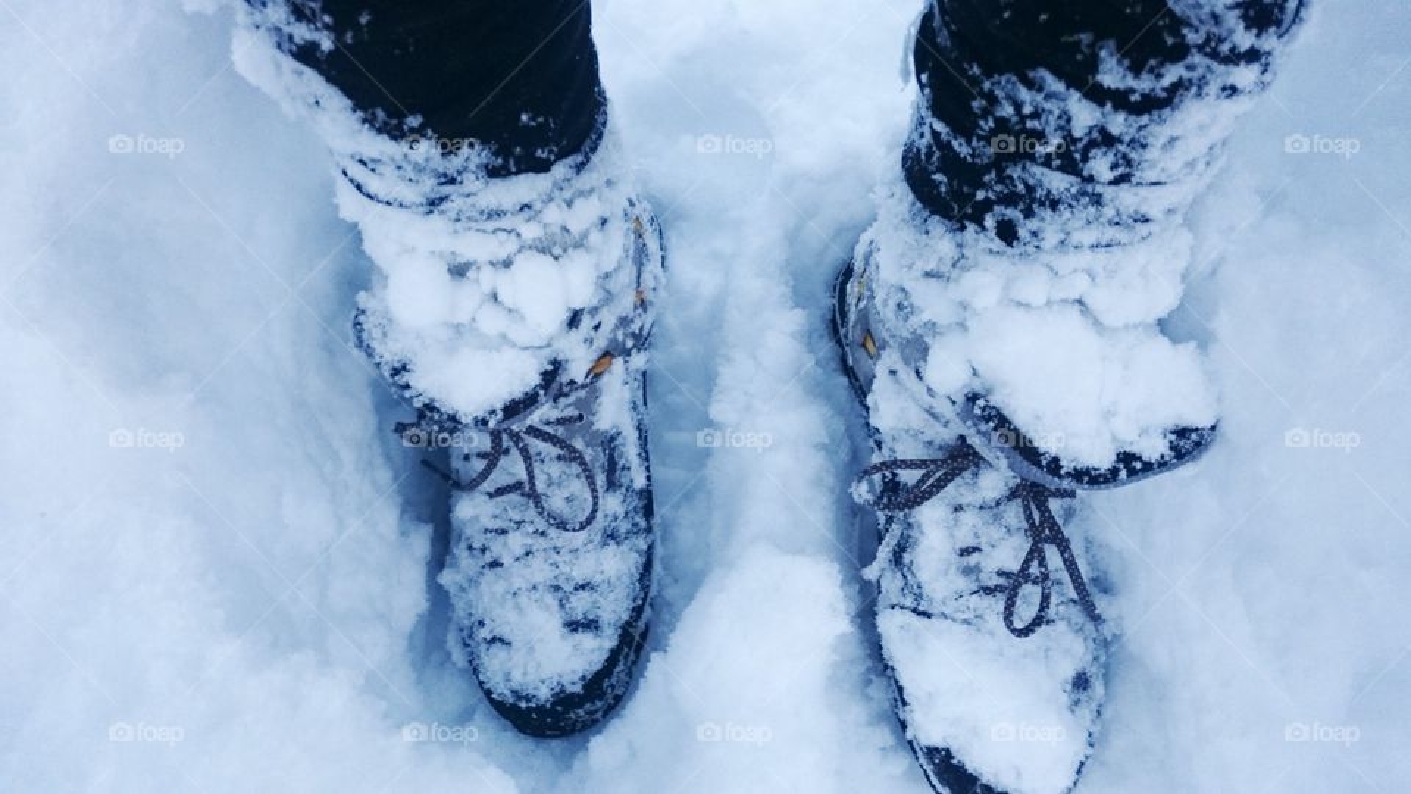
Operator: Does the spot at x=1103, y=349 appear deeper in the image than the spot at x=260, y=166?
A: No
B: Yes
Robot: A
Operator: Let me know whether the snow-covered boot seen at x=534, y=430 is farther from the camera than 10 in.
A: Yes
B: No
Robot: A
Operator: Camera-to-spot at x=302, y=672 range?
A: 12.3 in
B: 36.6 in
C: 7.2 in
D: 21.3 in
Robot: D
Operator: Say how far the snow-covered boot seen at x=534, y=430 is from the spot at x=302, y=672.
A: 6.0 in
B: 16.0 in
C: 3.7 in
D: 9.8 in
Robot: A
